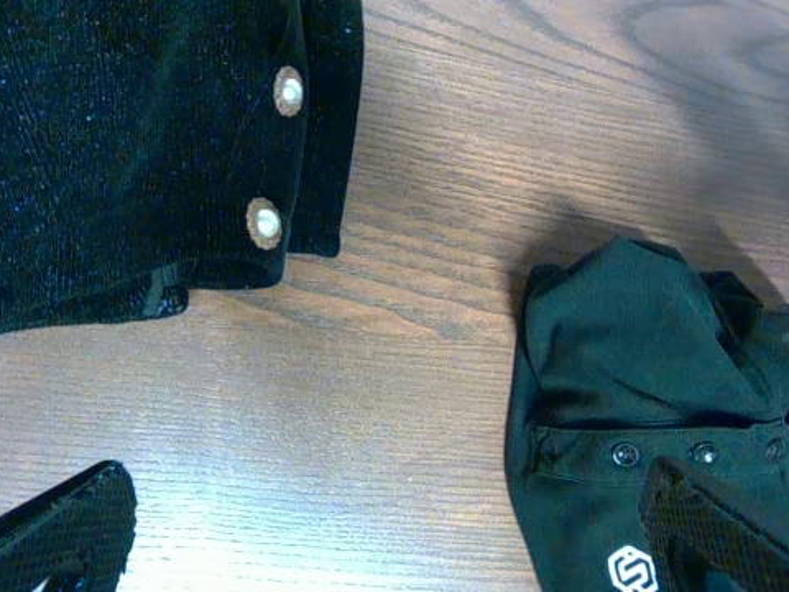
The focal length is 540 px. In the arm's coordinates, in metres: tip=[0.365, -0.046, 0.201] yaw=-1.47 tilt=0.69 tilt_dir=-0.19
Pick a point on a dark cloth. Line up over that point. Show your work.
Dark cloth: at (656, 370)
Where the gripper would land: (286, 429)
Offset right in the image ≈ 0.195 m
Offset up in the image ≈ 0.033 m
Image right, in the arm's axes = (cos(yaw), sin(yaw)) = (cos(-1.47), sin(-1.47)) = (0.101, -0.995)
Image up, in the arm's axes = (-sin(yaw), cos(yaw)) = (0.995, 0.101)
Move = offset right · image right + offset up · image up = 0.195 · (0.101, -0.995) + 0.033 · (0.995, 0.101) = (0.053, -0.191) m
Target = tip + move = (0.365, -0.046) + (0.053, -0.191) = (0.418, -0.237) m
Distance to move = √(0.053² + (-0.191)²) = 0.198 m
Already lined up (within 0.02 m)? 0.198 ≥ 0.02, so no
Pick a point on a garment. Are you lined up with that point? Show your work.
Garment: at (101, 142)
Where the gripper would land: (286, 429)
Offset right in the image ≈ -0.097 m
Offset up in the image ≈ 0.134 m
Image right, in the arm's axes = (cos(yaw), sin(yaw)) = (cos(-1.47), sin(-1.47)) = (0.101, -0.995)
Image up, in the arm's axes = (-sin(yaw), cos(yaw)) = (0.995, 0.101)
Move = offset right · image right + offset up · image up = -0.097 · (0.101, -0.995) + 0.134 · (0.995, 0.101) = (0.124, 0.110) m
Target = tip + move = (0.365, -0.046) + (0.124, 0.110) = (0.489, 0.064) m
Distance to move = √(0.124² + 0.110²) = 0.166 m
Lined up (within 0.02 m)? 0.166 ≥ 0.02, so no
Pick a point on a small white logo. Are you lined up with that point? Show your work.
Small white logo: at (630, 566)
Where the gripper would land: (286, 429)
Offset right in the image ≈ 0.187 m
Offset up in the image ≈ -0.073 m
Image right, in the arm's axes = (cos(yaw), sin(yaw)) = (cos(-1.47), sin(-1.47)) = (0.101, -0.995)
Image up, in the arm's axes = (-sin(yaw), cos(yaw)) = (0.995, 0.101)
Move = offset right · image right + offset up · image up = 0.187 · (0.101, -0.995) + (-0.073) · (0.995, 0.101) = (-0.054, -0.193) m
Target = tip + move = (0.365, -0.046) + (-0.054, -0.193) = (0.311, -0.239) m
Distance to move = √((-0.054)² + (-0.193)²) = 0.200 m
Lined up (within 0.02 m)? 0.200 ≥ 0.02, so no
